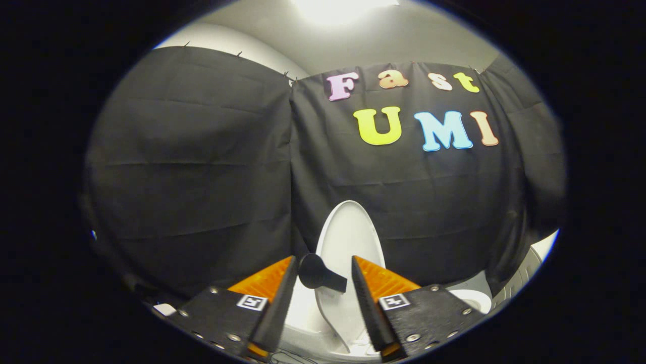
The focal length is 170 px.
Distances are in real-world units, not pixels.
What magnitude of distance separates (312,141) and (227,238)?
0.85 metres

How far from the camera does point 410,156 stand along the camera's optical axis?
0.91 meters

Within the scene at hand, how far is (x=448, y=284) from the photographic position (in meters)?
0.79

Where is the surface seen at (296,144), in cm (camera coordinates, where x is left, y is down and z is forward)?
(22.5, -36.2, 112.7)

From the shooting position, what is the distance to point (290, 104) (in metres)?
1.18

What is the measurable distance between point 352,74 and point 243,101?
91.0 centimetres

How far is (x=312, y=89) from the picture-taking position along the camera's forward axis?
3.778 ft

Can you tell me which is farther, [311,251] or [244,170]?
[311,251]

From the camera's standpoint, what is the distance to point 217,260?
59.8 cm

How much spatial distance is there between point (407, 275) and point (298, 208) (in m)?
0.93

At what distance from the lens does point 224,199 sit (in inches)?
27.30

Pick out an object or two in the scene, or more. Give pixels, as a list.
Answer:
- black knob handle (318, 275)
- white rounded fixture (474, 298)
- white toilet lid (348, 227)
- bright ceiling light (338, 10)

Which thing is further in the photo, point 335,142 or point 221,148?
point 335,142

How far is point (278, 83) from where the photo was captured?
108.8 cm

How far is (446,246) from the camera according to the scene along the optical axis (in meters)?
0.80

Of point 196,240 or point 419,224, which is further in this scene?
point 419,224

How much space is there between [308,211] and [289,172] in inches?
12.65

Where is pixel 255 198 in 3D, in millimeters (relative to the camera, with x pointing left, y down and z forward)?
(394, 61, 834)
